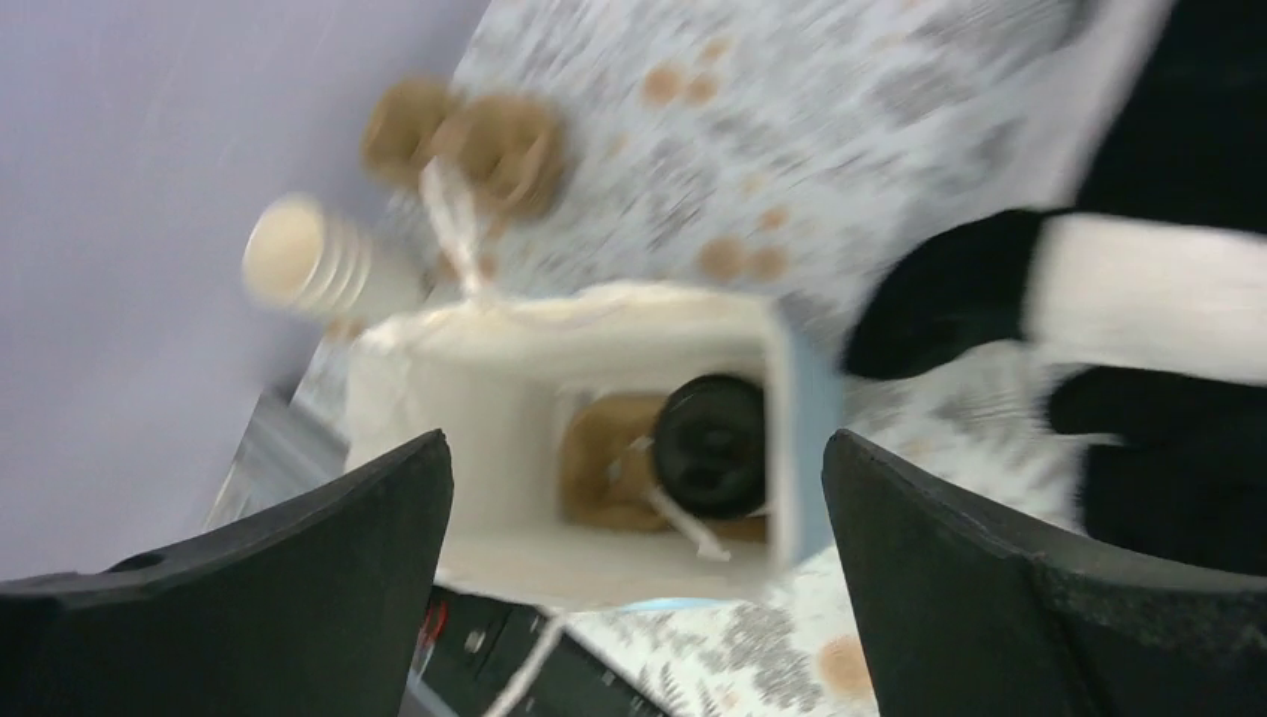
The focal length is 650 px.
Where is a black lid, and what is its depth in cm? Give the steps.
Position in the image: (710, 421)
Endpoints: (708, 375), (708, 517)
Size in pixels = 517 − 375 = 142 px
Physical size ≈ 8.3 cm
Distance from the camera = focal length × physical size ÷ size in pixels = 650 × 8.3 ÷ 142 = 38.0 cm
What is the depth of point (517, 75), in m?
0.661
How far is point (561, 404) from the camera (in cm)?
52.8
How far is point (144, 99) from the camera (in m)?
0.524
